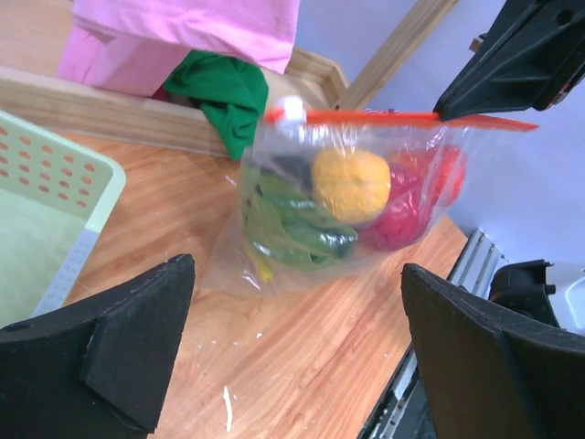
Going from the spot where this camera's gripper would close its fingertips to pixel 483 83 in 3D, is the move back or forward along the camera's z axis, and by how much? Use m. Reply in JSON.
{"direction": "forward", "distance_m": 0.072}

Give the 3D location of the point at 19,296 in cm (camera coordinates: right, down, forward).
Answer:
(-20.7, 5.5, 26.2)

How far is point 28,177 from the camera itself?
28.4 centimetres

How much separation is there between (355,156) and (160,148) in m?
0.278

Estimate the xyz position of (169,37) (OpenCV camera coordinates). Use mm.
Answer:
(-80, -115, 220)

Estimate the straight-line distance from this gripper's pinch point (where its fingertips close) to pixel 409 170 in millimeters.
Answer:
138

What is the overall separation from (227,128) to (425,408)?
1.284 ft

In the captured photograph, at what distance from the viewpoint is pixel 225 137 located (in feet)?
1.288

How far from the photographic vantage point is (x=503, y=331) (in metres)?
0.078

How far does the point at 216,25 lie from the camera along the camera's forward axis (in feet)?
0.714

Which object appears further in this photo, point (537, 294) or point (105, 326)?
point (537, 294)

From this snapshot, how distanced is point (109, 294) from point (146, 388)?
3.1cm

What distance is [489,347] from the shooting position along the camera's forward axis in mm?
80

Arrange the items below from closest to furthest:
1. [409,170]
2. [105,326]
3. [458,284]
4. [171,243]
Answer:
1. [105,326]
2. [409,170]
3. [171,243]
4. [458,284]

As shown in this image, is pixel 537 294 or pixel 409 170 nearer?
pixel 409 170

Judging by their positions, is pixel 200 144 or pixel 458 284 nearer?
pixel 200 144

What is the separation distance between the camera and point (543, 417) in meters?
0.064

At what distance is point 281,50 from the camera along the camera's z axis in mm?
230

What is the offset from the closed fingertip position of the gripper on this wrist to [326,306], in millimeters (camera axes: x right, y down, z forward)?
(34, 79, 264)

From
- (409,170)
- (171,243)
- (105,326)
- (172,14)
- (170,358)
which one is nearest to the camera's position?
(105,326)

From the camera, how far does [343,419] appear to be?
1.146 feet

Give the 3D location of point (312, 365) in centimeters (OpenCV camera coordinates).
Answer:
(1.4, 14.5, 36.3)

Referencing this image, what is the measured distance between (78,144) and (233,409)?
0.245 m

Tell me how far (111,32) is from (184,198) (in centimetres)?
19.6

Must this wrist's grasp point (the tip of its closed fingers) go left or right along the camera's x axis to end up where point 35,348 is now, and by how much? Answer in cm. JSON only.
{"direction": "left", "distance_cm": 4.4}

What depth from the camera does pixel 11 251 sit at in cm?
27.5

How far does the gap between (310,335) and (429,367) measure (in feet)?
0.908
